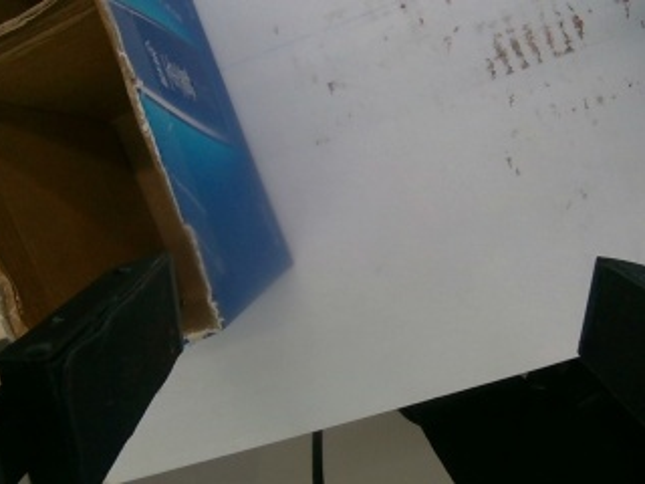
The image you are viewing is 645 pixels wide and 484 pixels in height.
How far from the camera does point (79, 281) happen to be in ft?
0.811

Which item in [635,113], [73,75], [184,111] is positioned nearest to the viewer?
[184,111]

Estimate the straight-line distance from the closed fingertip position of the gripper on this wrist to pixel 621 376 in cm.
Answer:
5.7

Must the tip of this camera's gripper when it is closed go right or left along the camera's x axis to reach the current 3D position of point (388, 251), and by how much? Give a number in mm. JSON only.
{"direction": "right", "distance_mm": 38}

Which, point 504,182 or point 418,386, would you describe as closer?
point 504,182

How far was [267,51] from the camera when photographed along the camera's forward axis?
328 mm

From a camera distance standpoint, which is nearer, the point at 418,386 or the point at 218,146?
the point at 218,146

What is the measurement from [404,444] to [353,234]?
0.928m

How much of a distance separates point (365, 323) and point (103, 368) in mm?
293

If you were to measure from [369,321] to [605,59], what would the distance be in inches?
10.20

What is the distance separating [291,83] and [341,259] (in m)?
0.139

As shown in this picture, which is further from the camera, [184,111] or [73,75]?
[73,75]

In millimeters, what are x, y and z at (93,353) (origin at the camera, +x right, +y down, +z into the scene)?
(-34, 17, 65)

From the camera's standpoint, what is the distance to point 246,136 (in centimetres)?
33.8

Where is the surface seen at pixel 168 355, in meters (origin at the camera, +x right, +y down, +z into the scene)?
(-0.032, 0.023, 0.091)

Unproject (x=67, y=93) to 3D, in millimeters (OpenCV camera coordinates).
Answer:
(-152, -89, 264)

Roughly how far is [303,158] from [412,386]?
20.1 centimetres

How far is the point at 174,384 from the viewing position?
1.219 ft

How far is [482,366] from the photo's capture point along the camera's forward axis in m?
0.344

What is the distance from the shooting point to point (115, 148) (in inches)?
13.24

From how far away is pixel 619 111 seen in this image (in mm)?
310

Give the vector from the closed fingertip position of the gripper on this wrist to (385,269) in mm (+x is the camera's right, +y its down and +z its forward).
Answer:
(37, 14, 229)

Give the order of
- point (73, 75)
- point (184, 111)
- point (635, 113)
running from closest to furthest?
point (184, 111) → point (73, 75) → point (635, 113)

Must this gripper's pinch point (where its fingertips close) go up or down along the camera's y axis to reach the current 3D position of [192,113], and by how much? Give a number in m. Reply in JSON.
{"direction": "up", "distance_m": 0.075}

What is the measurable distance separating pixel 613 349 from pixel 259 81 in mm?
306

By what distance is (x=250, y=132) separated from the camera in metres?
0.337

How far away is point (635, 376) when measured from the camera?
0.251 ft
